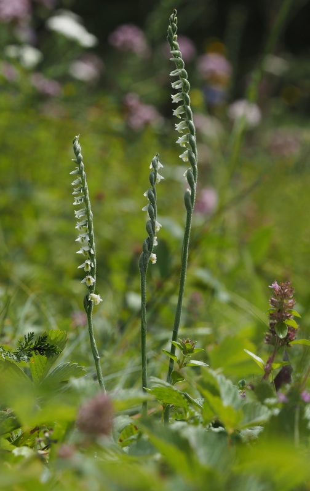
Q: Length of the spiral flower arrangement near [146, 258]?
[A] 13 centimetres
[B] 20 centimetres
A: [A] 13 centimetres
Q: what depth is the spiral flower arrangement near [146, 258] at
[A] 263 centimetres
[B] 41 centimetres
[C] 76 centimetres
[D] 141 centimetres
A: [B] 41 centimetres
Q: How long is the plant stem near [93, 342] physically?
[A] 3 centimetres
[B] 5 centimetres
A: [B] 5 centimetres
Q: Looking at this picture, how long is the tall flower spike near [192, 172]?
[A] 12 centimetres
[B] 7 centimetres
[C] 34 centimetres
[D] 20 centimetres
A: [D] 20 centimetres
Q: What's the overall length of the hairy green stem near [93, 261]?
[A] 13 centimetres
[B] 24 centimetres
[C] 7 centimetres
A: [A] 13 centimetres
